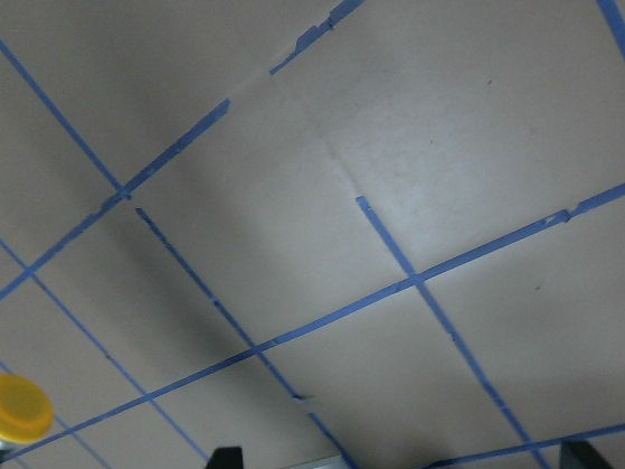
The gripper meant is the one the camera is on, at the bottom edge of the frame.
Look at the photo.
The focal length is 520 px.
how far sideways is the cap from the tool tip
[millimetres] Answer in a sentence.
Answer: Measured left/right from the fingertips, the cap sits 230 mm left.
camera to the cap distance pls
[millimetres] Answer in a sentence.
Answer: From the viewpoint of this photo, the cap is 343 mm away.
